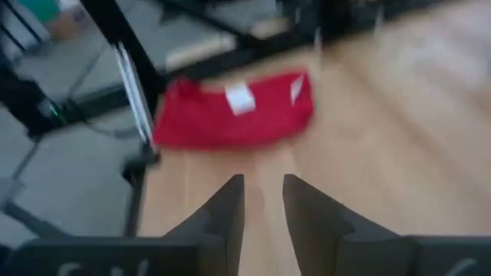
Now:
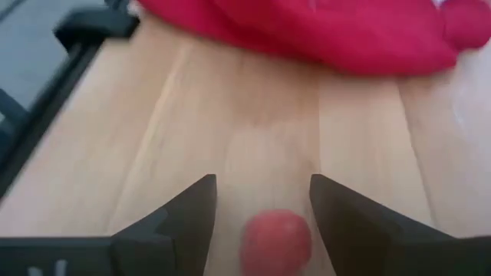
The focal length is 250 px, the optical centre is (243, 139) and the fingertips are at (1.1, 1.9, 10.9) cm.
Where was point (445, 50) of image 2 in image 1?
[296, 120]
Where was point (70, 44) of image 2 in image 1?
[129, 177]
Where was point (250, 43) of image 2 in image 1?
[213, 146]
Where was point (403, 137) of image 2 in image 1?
[293, 167]
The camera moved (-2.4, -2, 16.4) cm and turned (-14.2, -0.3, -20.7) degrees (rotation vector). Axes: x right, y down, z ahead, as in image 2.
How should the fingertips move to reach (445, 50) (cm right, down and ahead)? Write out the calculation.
In image 1: (296, 120)
Lens distortion: small
Without the rotation = (296, 120) rotated by (14.2, 0.3, 20.7) degrees = (314, 78)
Shift in x = 314 − 445 = -131 px
Pixels from centre = 314 − 243 = 71 px
Depth = (focal length × move right − pixels from centre × move ahead) ÷ shift = (250 × (-2.4) − 71 × 16.4) ÷ (-131) = (-600 − 1164.4) ÷ (-131) = -1764.4 ÷ (-131) = 13.5 cm
Right of the camera ≈ 11.1 cm
Down from the camera ≈ -4.9 cm
From the fingertips = (right, down, depth) − fingertips = (11.1, -4.9, 13.5) − (1.1, 1.9, 10.9) = (10.0, -6.8, 2.6) cm
Is that point where the fingertips would close? no
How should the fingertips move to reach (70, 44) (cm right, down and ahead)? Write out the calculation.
In image 1: (129, 177)
Lens distortion: small
Without the rotation = (129, 177) rotated by (14.2, 0.3, 20.7) degrees = (134, 73)
Shift in x = 134 − 70 = 64 px
Pixels from centre = 134 − 243 = -109 px
Depth = (focal length × move right − pixels from centre × move ahead) ÷ shift = (250 × (-2.4) − (-109) × 16.4) ÷ 64 = (-600 − (-1787.6)) ÷ 64 = 1187.6 ÷ 64 = 18.6 cm
Right of the camera ≈ -13.1 cm
Down from the camera ≈ -7.2 cm
From the fingertips = (right, down, depth) − fingertips = (-13.1, -7.2, 18.6) − (1.1, 1.9, 10.9) = (-14.2, -9.1, 7.7) cm
Is that point where the fingertips would close? no
